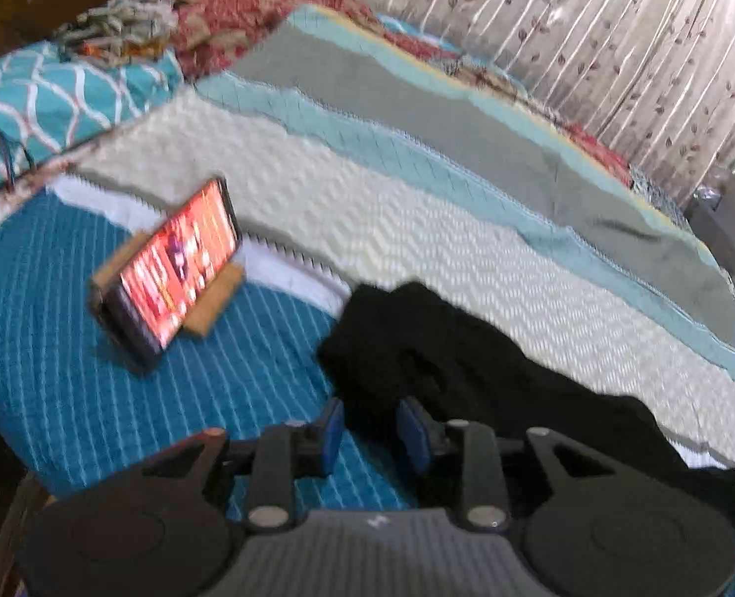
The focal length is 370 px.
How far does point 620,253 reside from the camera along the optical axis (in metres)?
0.605

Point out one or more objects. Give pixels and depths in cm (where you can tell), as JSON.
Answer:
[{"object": "phone", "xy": [170, 273], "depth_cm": 23.8}, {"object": "black pants", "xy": [472, 362]}]

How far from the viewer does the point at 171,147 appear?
41.3 centimetres

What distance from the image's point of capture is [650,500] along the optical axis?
49 mm

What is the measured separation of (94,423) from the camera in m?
0.181

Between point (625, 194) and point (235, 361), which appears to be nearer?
point (235, 361)

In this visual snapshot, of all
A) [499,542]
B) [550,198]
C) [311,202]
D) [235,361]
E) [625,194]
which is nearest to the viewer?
[499,542]

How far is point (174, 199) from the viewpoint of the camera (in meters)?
0.353

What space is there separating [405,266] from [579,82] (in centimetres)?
120.9

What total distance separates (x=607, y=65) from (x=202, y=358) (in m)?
1.469

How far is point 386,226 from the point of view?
1.423 feet

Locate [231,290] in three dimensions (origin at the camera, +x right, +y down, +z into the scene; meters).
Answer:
(-0.113, -0.007, 0.294)

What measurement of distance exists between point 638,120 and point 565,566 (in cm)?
155.5

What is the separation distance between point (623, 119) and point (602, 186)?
0.694 meters

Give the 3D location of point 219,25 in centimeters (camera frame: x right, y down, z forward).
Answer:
(-30.9, -57.0, 56.7)

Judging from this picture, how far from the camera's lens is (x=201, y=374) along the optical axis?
0.771ft

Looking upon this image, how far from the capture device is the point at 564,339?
419mm

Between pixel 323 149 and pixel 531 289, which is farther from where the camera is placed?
pixel 323 149
